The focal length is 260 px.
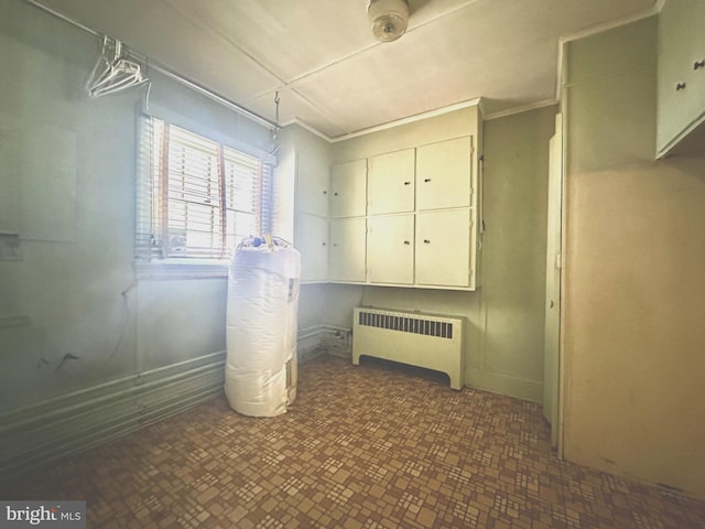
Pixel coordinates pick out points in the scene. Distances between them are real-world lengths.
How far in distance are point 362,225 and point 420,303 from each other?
1042 millimetres

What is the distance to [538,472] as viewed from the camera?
1.46 m

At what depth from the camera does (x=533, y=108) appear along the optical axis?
7.55 ft

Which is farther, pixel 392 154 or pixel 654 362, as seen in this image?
pixel 392 154

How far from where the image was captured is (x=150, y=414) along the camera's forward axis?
183 centimetres

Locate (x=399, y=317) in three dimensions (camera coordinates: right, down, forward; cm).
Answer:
(48, 55, 273)

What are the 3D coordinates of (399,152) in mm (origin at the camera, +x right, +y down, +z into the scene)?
(470, -1122, 2656)

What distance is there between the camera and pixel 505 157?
2.42m

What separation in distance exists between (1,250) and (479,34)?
2.88m

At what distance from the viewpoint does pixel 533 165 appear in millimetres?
2305

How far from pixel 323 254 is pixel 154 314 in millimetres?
1650

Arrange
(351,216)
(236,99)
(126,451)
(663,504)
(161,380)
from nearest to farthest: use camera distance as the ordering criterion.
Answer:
1. (663,504)
2. (126,451)
3. (161,380)
4. (236,99)
5. (351,216)

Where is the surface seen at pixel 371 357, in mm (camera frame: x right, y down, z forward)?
(224, 1082, 3076)

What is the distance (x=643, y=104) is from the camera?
56.2 inches

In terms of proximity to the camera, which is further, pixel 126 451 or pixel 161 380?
pixel 161 380

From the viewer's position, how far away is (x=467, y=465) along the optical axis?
1.49 meters

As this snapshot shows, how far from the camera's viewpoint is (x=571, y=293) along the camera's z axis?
1.56m

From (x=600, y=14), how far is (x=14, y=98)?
317 cm

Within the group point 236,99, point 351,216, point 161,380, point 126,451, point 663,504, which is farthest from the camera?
point 351,216

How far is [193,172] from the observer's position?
7.00ft

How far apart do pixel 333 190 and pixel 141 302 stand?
6.91 ft

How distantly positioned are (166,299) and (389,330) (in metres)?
1.99

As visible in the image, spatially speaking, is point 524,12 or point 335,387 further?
point 335,387
